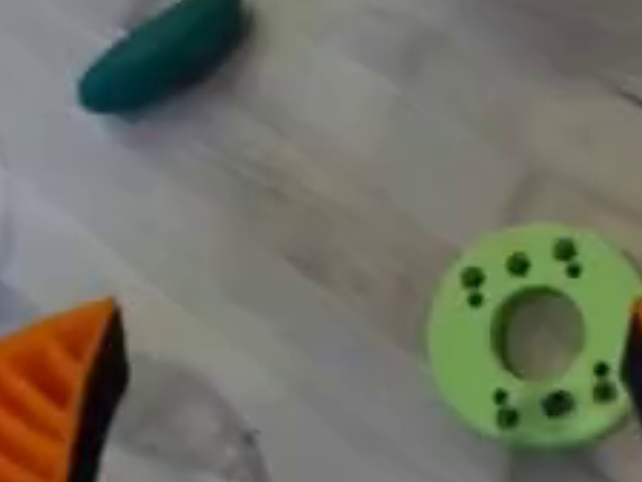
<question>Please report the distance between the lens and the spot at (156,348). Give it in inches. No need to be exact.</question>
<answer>19 inches</answer>
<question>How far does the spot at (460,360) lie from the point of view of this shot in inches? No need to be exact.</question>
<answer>16 inches</answer>
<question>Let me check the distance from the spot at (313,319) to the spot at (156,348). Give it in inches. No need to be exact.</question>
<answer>3 inches</answer>
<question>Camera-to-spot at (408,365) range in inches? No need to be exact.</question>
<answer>17 inches</answer>
